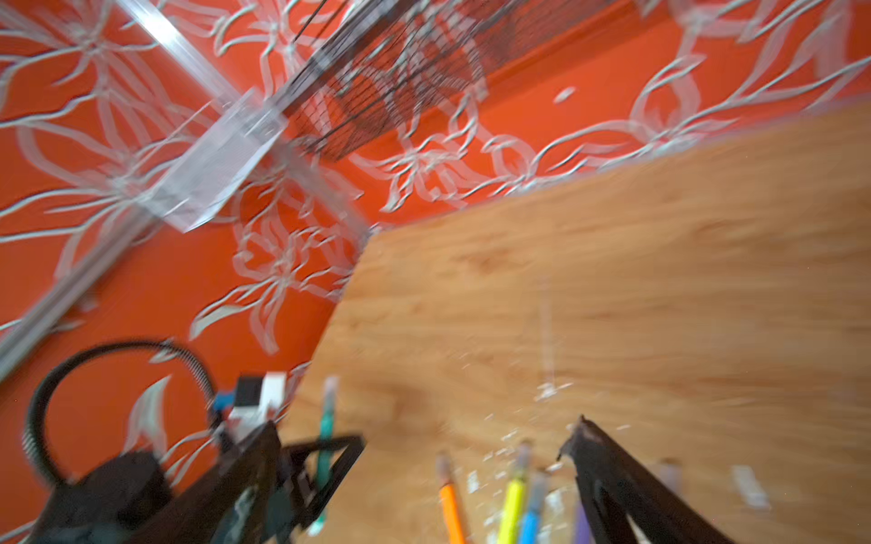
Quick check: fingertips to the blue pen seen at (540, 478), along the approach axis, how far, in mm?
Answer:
135 mm
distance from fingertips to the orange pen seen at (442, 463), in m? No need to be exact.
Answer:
0.37 m
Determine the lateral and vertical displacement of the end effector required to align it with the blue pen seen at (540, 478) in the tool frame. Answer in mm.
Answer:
128 mm right; 259 mm down
